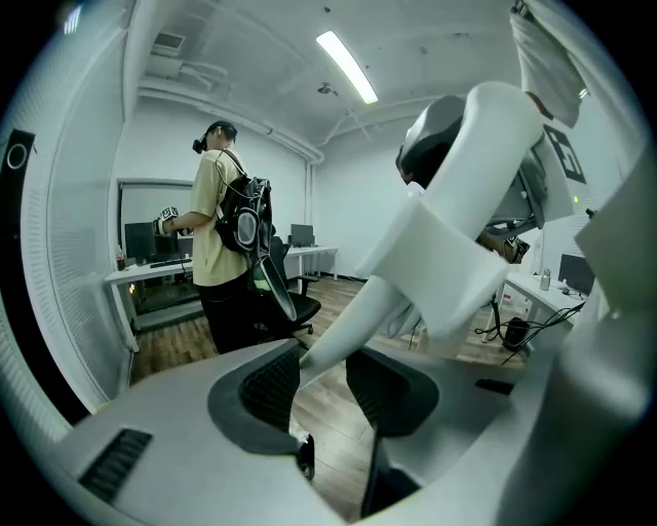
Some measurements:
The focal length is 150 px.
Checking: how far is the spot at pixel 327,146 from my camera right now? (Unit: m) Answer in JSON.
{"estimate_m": 3.18}
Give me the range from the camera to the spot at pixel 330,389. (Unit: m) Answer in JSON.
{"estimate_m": 0.90}
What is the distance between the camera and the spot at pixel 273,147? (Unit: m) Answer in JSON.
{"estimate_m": 2.49}
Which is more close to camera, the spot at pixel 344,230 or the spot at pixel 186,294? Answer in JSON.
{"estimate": "spot at pixel 186,294"}
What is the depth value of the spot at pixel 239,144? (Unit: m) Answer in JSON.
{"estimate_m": 1.97}
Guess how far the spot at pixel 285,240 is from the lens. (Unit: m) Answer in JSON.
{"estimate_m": 3.10}
